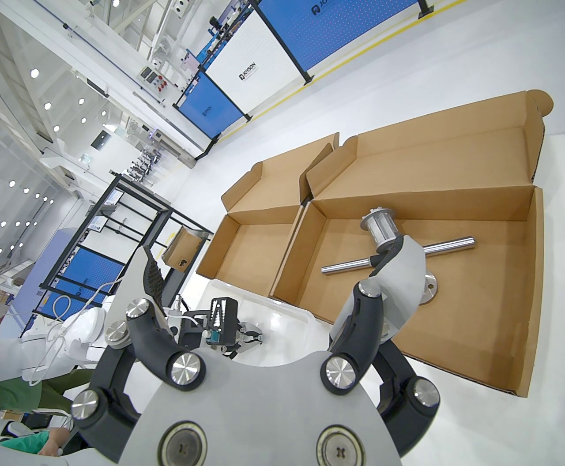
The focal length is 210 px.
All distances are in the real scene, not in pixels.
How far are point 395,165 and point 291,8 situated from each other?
300.8 cm

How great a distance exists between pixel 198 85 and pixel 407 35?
9.882 feet

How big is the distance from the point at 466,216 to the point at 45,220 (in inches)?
236.11

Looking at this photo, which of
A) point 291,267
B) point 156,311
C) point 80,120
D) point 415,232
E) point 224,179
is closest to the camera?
point 156,311

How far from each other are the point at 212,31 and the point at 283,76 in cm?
210.7

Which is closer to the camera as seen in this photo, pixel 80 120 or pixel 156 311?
pixel 156 311

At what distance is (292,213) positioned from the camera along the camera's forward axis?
1.691 feet

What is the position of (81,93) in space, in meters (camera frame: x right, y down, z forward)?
(-4.190, -2.804, 4.134)

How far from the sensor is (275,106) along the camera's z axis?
10.484 ft

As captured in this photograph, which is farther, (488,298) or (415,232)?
(415,232)

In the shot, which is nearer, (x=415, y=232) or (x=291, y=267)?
(x=415, y=232)

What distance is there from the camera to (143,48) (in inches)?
164.33

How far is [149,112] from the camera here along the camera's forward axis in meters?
3.035

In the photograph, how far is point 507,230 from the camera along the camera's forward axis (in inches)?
10.41

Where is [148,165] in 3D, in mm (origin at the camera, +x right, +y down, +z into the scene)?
(-2684, -1232, 4216)

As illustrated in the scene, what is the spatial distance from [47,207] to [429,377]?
598.7 centimetres

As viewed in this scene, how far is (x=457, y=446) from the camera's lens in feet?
0.652

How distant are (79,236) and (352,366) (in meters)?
1.358

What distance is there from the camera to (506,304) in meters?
0.231

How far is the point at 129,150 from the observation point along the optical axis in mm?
4406

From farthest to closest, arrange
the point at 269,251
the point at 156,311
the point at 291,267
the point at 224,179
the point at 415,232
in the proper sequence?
the point at 224,179
the point at 269,251
the point at 291,267
the point at 415,232
the point at 156,311

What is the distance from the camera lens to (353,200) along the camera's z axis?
15.43 inches

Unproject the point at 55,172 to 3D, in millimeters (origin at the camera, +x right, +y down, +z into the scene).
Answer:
(-4534, -1090, 3993)
